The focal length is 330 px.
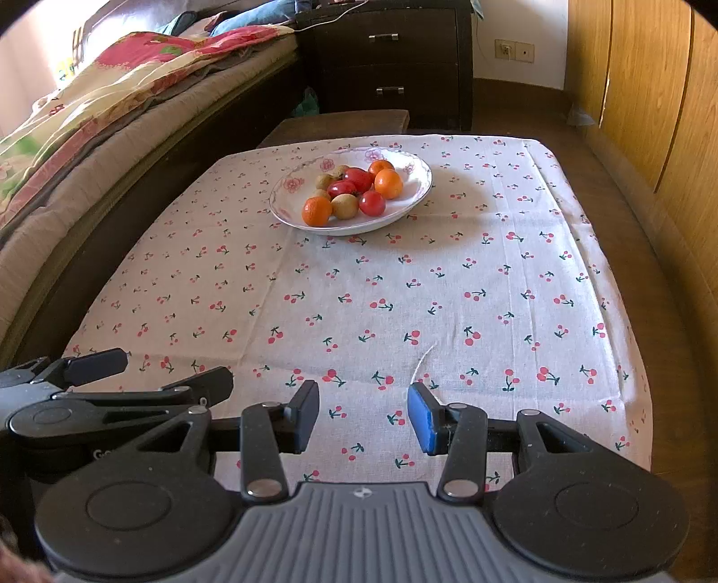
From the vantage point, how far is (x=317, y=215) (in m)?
0.323

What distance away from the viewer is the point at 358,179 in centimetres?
36.4

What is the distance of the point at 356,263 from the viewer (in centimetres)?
31.7

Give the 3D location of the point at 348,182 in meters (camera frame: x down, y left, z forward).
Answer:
(-0.144, 0.016, 0.354)

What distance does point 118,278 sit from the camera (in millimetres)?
359

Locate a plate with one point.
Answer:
(287, 211)

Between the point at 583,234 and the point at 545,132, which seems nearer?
the point at 583,234

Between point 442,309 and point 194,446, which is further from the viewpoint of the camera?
point 442,309

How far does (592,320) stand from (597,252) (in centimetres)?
9.1

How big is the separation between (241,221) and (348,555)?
1.350 feet

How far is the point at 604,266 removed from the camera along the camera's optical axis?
264mm

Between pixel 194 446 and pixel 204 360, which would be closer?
pixel 194 446

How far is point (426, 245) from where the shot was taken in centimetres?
31.8

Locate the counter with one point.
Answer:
[449,287]

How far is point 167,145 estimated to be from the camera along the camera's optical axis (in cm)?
47.8

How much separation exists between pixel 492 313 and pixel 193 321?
27.5 centimetres

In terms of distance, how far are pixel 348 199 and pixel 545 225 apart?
0.211 meters

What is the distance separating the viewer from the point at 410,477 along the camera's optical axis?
19.1cm

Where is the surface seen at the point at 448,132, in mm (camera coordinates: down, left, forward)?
(-626, -298, 1020)
